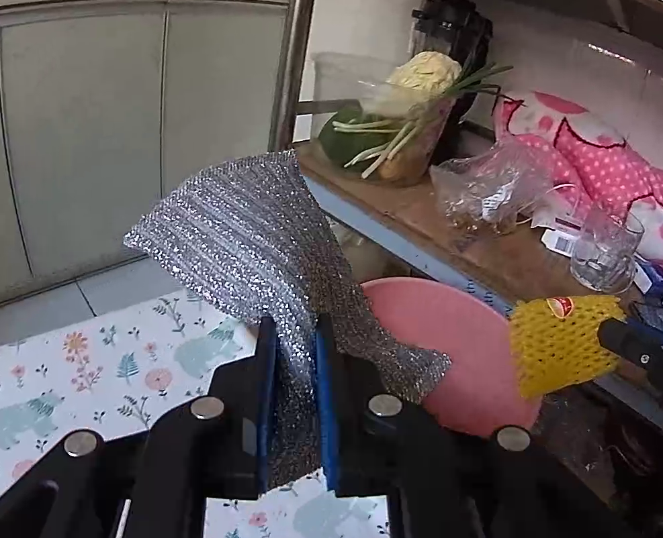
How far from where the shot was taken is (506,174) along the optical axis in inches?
17.37

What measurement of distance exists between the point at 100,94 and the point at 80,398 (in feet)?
2.485

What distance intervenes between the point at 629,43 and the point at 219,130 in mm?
1002

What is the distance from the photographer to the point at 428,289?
0.454m

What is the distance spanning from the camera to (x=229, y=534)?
218 mm

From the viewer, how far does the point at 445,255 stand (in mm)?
474

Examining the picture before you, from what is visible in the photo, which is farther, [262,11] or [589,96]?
[262,11]

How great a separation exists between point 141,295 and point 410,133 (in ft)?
2.695

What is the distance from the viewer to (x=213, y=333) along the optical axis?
346 mm

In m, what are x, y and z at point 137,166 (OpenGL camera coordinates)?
(-0.482, 0.250, -0.928)

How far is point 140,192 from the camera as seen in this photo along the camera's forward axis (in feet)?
3.204

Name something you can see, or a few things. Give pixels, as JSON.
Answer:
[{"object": "net", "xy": [557, 345]}, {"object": "pink bin", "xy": [441, 340]}, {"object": "silver glittery scouring cloth", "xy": [246, 231]}]

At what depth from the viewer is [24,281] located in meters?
0.839

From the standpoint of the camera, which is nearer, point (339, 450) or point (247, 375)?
point (339, 450)

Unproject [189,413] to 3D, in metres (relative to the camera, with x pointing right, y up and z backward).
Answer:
(-0.028, -0.030, -0.076)

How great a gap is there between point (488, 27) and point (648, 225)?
40.2cm

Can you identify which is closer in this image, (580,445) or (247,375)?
(247,375)

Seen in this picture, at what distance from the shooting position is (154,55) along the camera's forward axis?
79.3cm
